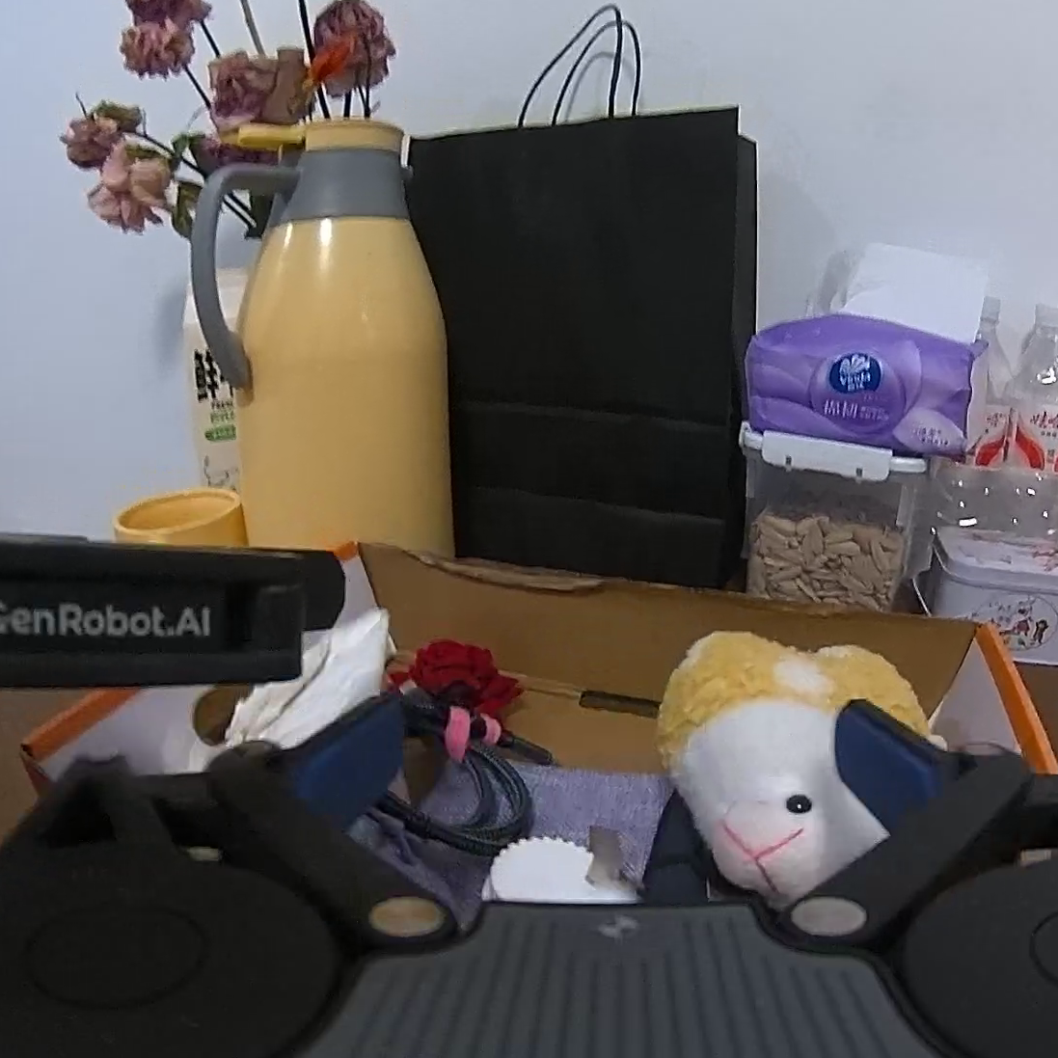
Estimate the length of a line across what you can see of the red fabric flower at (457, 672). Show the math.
True span: about 5.2 cm
Edge pixels: (415, 657), (519, 695)
Span in pixels = sqrt((519 - 415)^2 + (695 - 657)^2) = 111 px
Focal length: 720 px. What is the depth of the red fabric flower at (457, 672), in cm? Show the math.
Depth = focal length * true span / span in pixels = 720 * 5.2 / 111 = 33.7 cm
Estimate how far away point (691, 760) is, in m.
0.209
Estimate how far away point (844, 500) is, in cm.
40.6
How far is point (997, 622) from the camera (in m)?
0.397
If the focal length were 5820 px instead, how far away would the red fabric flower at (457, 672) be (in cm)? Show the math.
Depth = focal length * true span / span in pixels = 5820 * 5.2 / 111 = 272.6 cm
